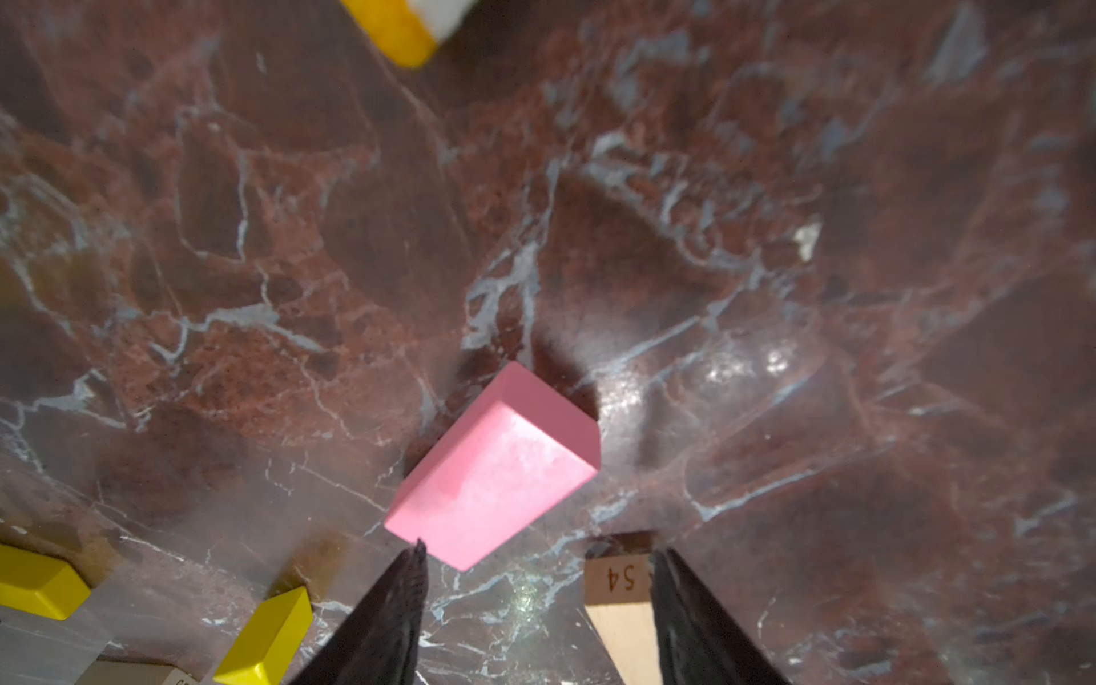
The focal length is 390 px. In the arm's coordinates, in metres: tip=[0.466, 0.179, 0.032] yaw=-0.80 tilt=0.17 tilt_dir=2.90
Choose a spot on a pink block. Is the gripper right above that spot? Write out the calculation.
Pink block: at (515, 455)
Spot straight below the gripper: (550, 483)
Offset right in the picture ≈ -0.007 m
Offset up in the picture ≈ 0.026 m
Picture right, in the arm's axes = (cos(yaw), sin(yaw)) = (cos(-0.80), sin(-0.80)) = (0.697, -0.717)
Picture up, in the arm's axes = (-sin(yaw), cos(yaw)) = (0.717, 0.697)
Move = offset right * picture right + offset up * picture up = -0.007 * (0.697, -0.717) + 0.026 * (0.717, 0.697) = (0.014, 0.023) m
Goal = tip + move = (0.466, 0.179) + (0.014, 0.023) = (0.480, 0.202) m
Distance to move = sqrt(0.014^2 + 0.023^2) = 0.027 m
Lined up (within 0.02 m)? 0.027 >= 0.02, so no
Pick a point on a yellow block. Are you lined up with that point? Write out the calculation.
Yellow block: at (268, 643)
Spot straight below the gripper: (550, 483)
Offset right in the picture ≈ -0.108 m
Offset up in the picture ≈ -0.082 m
Picture right, in the arm's axes = (cos(yaw), sin(yaw)) = (cos(-0.80), sin(-0.80)) = (0.697, -0.717)
Picture up, in the arm's axes = (-sin(yaw), cos(yaw)) = (0.717, 0.697)
Move = offset right * picture right + offset up * picture up = -0.108 * (0.697, -0.717) + (-0.082) * (0.717, 0.697) = (-0.134, 0.020) m
Goal = tip + move = (0.466, 0.179) + (-0.134, 0.020) = (0.332, 0.199) m
Distance to move = sqrt((-0.134)^2 + 0.020^2) = 0.135 m
Lined up (within 0.02 m)? 0.135 >= 0.02, so no
